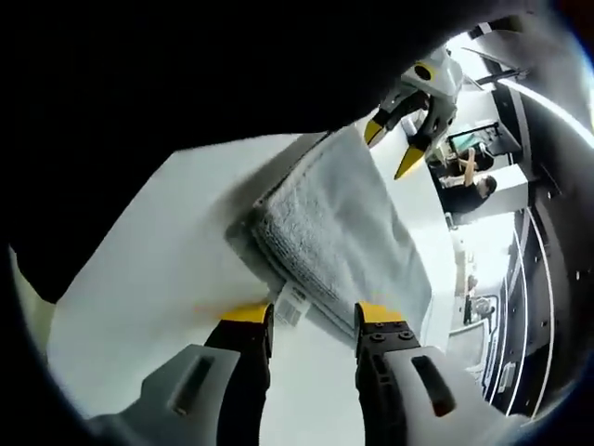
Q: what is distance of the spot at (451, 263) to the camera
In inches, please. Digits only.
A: 30.0
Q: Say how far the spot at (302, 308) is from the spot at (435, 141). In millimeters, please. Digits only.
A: 223
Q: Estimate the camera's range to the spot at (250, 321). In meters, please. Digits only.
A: 0.085
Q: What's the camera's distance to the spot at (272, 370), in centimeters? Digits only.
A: 11.1
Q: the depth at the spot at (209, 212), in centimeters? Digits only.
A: 11.3
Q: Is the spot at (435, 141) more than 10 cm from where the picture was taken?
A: Yes.
